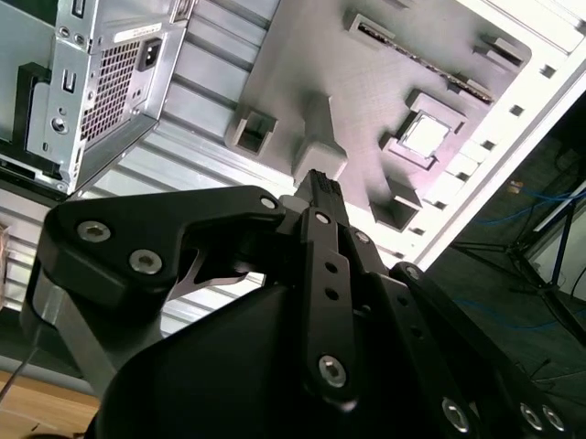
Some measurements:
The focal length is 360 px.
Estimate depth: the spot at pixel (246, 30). About 32.2 cm.
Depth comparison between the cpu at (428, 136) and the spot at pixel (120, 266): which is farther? The cpu at (428, 136).
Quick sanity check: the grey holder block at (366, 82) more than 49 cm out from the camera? No.
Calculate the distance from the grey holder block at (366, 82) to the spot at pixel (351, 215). About 15.0 cm.
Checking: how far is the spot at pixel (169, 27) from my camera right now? About 27.3 cm.
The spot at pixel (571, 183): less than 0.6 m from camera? No.
